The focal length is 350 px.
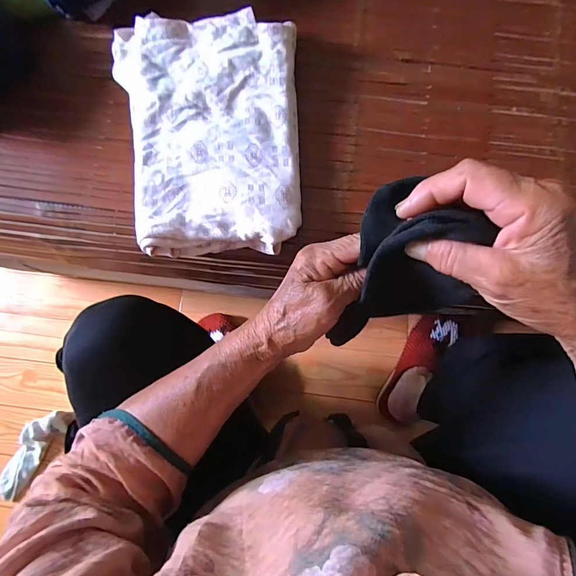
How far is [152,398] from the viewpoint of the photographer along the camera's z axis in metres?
0.281

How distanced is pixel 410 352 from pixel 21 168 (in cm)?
67.2

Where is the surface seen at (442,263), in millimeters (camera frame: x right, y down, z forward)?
(92, -14, 210)

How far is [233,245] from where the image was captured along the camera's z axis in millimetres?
358

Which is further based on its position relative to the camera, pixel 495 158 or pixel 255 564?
pixel 495 158

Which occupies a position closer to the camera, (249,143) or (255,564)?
(255,564)

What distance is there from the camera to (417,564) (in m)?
0.204

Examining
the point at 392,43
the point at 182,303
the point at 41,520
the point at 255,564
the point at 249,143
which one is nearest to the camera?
the point at 255,564

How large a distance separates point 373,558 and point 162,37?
0.480 metres

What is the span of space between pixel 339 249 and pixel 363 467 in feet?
0.580

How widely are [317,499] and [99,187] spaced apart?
14.86 inches

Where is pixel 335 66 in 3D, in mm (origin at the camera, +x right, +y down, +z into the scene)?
(53, -251, 395)

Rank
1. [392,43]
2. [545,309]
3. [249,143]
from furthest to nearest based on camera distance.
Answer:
[392,43], [249,143], [545,309]

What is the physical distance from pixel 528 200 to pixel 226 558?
0.867ft

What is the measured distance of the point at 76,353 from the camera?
0.341m

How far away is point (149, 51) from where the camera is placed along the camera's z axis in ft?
1.196

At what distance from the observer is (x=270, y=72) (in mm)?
361

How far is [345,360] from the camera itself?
2.469 ft

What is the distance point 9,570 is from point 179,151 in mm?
347

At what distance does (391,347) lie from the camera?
2.444 ft

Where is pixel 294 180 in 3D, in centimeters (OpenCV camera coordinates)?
(0.6, -10.8, 35.2)

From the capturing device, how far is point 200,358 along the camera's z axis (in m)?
0.286
